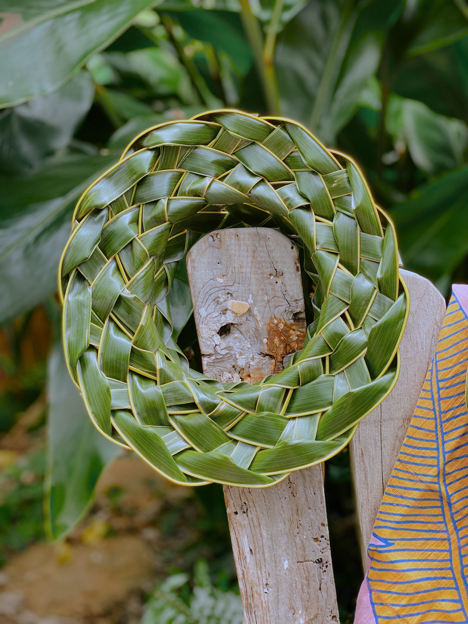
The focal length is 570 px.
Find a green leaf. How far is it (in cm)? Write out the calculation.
Position in the image: (70, 452)
Edges: (57, 343), (72, 527)
Size in pixels = sqrt((72 - 57)^2 + (527 - 343)^2) = 185 px
Real size ≈ 28.6 cm
Distance from the camera = focal length * real size / size in pixels = 570 * 28.6 / 185 = 88.1 cm
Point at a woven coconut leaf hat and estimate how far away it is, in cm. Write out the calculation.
Position in the image: (146, 266)
Edges: (221, 110), (236, 485)
Size in pixels = sqrt((236 - 221)^2 + (485 - 110)^2) = 375 px
Real size ≈ 33.4 cm
Distance from the camera = focal length * real size / size in pixels = 570 * 33.4 / 375 = 50.8 cm
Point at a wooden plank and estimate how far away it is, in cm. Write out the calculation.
Position in the image: (395, 407)
Edges: (362, 561), (430, 282)
Size in pixels = sqrt((430 - 362)^2 + (561 - 282)^2) = 287 px
Real size ≈ 28.9 cm
Distance from the camera = focal length * real size / size in pixels = 570 * 28.9 / 287 = 57.4 cm
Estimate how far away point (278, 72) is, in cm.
97.7
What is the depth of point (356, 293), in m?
0.503
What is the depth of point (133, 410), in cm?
47.7
